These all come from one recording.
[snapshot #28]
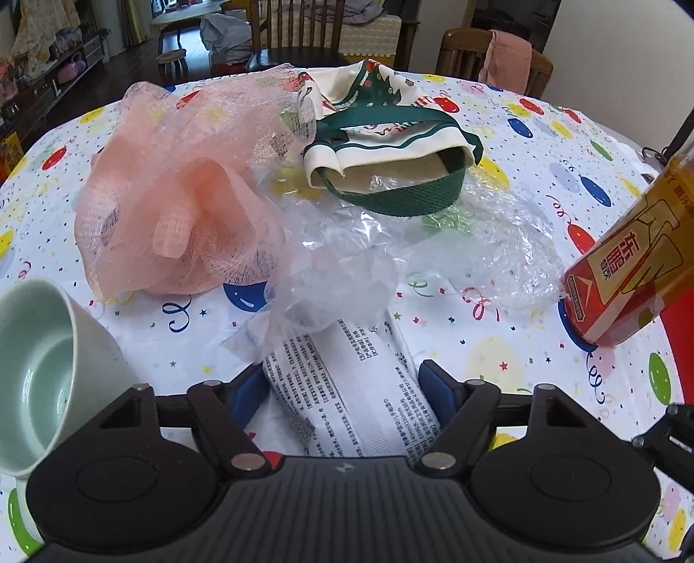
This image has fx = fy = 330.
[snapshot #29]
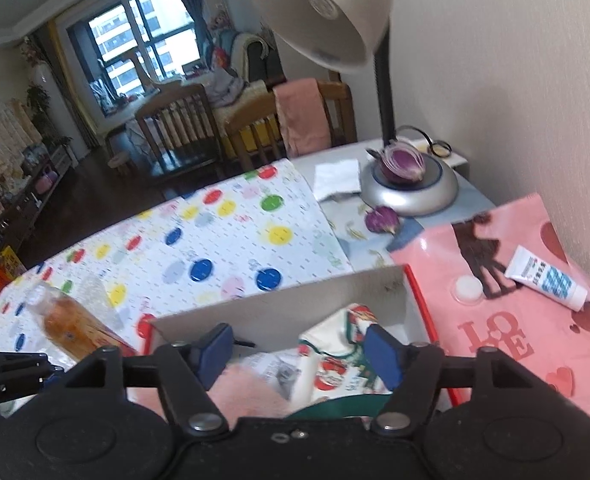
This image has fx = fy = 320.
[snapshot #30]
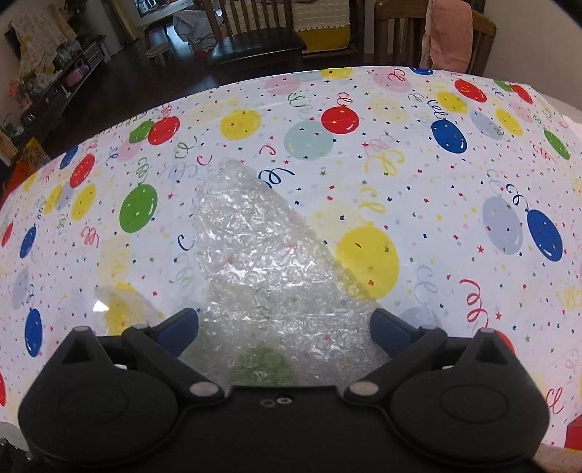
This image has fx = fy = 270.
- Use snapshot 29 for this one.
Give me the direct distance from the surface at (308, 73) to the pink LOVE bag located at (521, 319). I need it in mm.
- Measured in 3D, the distance from the surface at (308, 73) to the pink LOVE bag located at (521, 319) is 1931 mm.
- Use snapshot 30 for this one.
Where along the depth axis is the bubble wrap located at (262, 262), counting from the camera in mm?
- The depth of the bubble wrap located at (262, 262) is 170 mm.
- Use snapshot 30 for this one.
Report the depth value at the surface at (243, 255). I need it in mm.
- The surface at (243, 255) sits 172 mm from the camera.
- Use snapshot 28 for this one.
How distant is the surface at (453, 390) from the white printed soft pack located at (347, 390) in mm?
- As the crow flies, the white printed soft pack located at (347, 390) to the surface at (453, 390) is 35 mm.
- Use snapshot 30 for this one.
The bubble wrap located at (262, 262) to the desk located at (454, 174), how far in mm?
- In the real scene, the bubble wrap located at (262, 262) and the desk located at (454, 174) are separated by 165 mm, point to point.
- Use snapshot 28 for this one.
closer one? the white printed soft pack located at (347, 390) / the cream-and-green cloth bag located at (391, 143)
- Of the two, the white printed soft pack located at (347, 390) and the cream-and-green cloth bag located at (391, 143), the one nearest the camera is the white printed soft pack.
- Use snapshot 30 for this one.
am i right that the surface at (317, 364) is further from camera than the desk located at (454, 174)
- no
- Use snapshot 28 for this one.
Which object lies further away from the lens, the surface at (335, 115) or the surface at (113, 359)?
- Between the surface at (335, 115) and the surface at (113, 359), the object deeper in the scene is the surface at (335, 115).
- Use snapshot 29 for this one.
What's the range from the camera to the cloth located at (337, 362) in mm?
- The depth of the cloth located at (337, 362) is 278 mm.
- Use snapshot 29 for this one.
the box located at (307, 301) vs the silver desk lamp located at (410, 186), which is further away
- Between the box located at (307, 301) and the silver desk lamp located at (410, 186), the more distant from the lens is the silver desk lamp.
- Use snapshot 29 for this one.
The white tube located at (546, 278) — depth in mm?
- The white tube located at (546, 278) appears at a camera distance of 296 mm.
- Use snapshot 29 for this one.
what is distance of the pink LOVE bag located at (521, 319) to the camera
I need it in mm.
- The camera sees the pink LOVE bag located at (521, 319) at a depth of 288 mm.
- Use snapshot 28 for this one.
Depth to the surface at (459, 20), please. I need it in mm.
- Seen from the camera, the surface at (459, 20) lies at a depth of 1311 mm.
